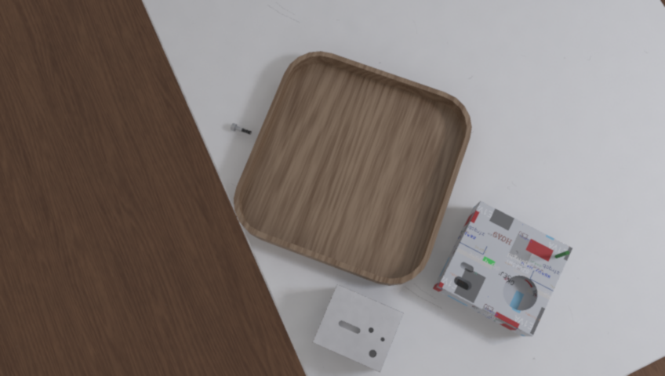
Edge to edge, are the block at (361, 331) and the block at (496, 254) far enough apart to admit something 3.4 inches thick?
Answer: no
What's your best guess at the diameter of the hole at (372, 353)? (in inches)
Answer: 0.3
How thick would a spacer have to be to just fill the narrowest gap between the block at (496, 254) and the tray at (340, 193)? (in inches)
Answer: 0.8
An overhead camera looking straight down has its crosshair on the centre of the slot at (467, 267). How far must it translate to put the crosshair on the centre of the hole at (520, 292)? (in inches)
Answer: 2.5
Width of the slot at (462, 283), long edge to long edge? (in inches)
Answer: 0.4
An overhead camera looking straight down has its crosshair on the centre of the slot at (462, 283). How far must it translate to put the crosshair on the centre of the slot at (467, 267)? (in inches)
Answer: 0.7
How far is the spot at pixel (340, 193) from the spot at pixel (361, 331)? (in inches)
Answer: 6.7
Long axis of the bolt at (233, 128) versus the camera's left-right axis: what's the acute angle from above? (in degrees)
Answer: 19
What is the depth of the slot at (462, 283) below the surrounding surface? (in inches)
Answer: 0.7
